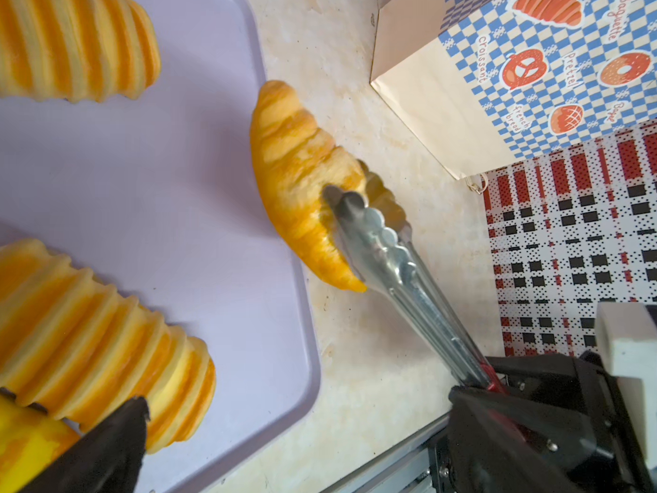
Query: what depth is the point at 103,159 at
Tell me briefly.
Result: Measured from the camera, the point at 103,159 is 19.7 cm away.
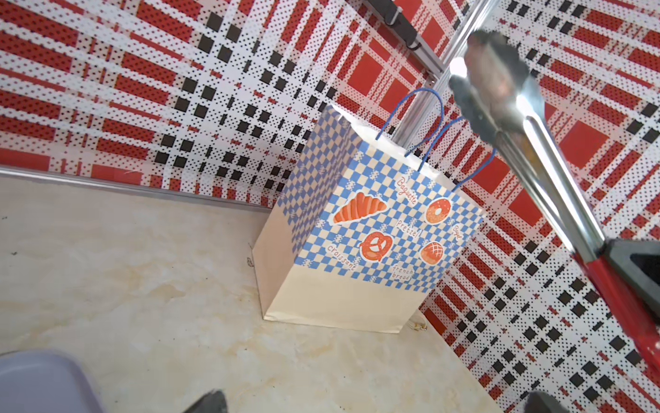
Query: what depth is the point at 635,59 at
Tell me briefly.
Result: Measured from the camera, the point at 635,59 is 53.8 cm away.
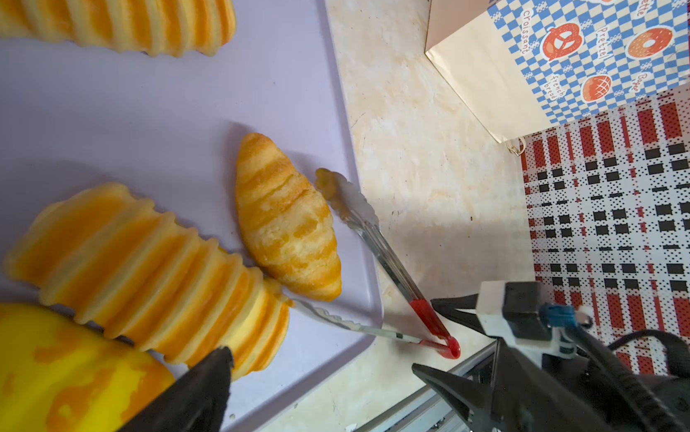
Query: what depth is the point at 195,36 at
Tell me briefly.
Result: Measured from the camera, the point at 195,36 is 19.1 cm away.
